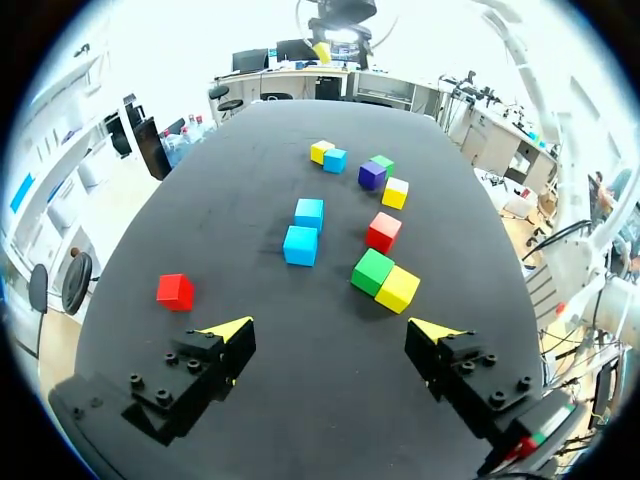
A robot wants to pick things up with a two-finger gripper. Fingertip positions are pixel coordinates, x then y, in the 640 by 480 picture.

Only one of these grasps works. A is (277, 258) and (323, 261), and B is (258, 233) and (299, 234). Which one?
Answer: A

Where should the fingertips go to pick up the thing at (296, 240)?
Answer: [[278, 248], [326, 252]]

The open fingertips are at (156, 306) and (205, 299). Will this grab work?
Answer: Yes

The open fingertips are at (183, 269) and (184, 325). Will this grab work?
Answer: Yes

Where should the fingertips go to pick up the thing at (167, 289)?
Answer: [[172, 324], [181, 271]]

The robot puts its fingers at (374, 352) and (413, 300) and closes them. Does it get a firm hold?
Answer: No

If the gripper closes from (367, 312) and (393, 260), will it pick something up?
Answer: Yes

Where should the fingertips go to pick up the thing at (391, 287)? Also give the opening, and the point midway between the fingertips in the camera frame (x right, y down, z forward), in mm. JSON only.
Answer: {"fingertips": [[364, 310], [399, 264]], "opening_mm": 69, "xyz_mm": [56, 43, 208]}

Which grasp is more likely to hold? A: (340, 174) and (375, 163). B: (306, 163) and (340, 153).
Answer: B

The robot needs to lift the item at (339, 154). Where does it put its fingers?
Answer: [[310, 154], [349, 167]]

